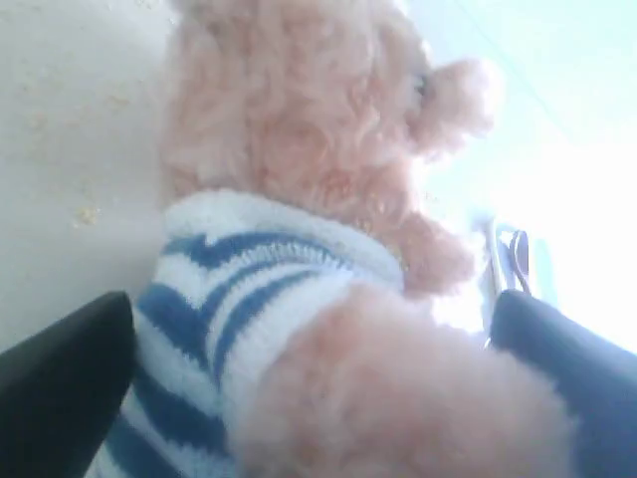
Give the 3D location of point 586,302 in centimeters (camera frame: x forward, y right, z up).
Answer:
(73.4, 40.1, -12.7)

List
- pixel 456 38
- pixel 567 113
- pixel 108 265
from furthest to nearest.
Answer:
pixel 567 113 > pixel 456 38 > pixel 108 265

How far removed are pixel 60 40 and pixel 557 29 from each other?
0.619m

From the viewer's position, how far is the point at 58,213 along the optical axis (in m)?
0.181

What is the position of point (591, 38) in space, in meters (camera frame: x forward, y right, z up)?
(0.638, 0.354, 0.230)

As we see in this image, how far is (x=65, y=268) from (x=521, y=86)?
27.59 inches

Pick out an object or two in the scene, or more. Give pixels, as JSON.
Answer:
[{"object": "bear", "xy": [299, 149]}]

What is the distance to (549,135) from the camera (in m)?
0.787

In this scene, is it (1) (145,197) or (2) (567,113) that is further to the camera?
(2) (567,113)

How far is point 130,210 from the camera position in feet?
0.668

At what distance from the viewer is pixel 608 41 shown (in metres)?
0.639

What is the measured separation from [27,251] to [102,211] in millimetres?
32

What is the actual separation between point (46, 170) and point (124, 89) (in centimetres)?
5.4

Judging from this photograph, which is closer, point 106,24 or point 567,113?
point 106,24

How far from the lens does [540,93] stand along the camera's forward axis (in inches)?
30.04

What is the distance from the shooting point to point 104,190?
197 mm

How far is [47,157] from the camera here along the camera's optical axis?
0.183m

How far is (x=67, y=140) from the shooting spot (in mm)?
191
